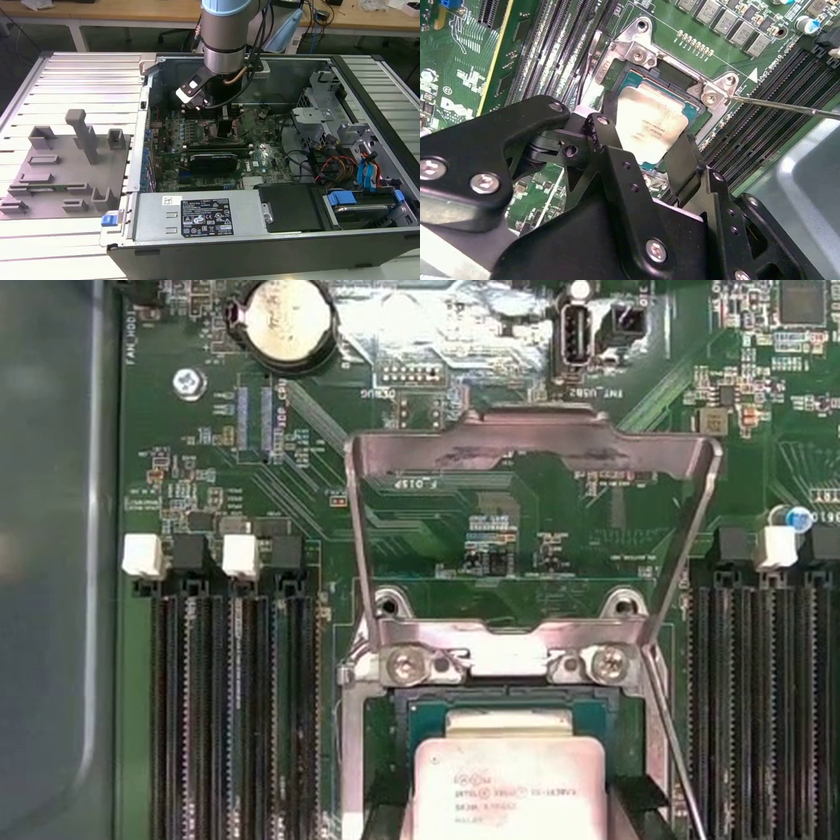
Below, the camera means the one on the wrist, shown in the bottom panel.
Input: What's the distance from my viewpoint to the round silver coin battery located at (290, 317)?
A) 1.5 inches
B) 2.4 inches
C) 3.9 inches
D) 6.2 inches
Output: D)
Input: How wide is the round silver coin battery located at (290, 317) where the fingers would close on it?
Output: 1.0 inches.
